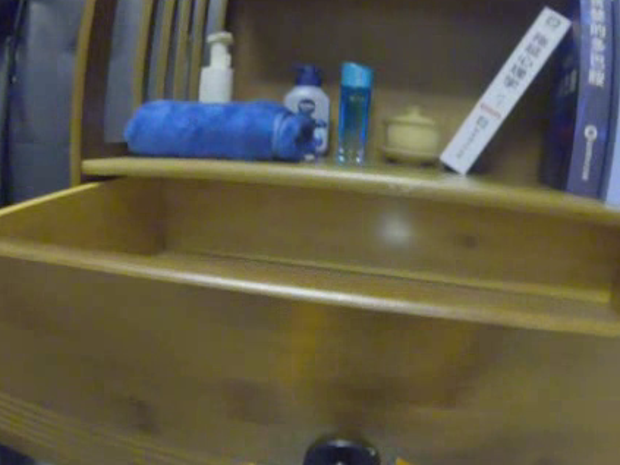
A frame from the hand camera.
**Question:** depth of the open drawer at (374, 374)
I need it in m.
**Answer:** Approx. 0.143 m

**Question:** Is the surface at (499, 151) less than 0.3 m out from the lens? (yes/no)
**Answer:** No

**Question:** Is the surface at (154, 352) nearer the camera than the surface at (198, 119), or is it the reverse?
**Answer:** The surface at (154, 352)

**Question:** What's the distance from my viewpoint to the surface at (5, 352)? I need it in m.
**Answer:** Approx. 0.175 m

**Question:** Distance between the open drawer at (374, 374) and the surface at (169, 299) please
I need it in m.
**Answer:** Approx. 0.072 m

